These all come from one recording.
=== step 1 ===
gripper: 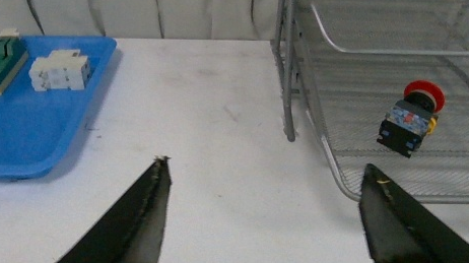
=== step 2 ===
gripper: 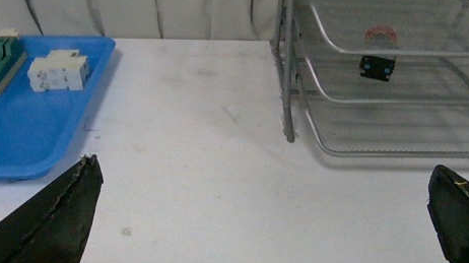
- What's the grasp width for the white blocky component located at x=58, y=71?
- 8.5 cm.
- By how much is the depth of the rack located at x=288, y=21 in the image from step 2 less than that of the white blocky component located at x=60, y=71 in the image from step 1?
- 8.9 cm.
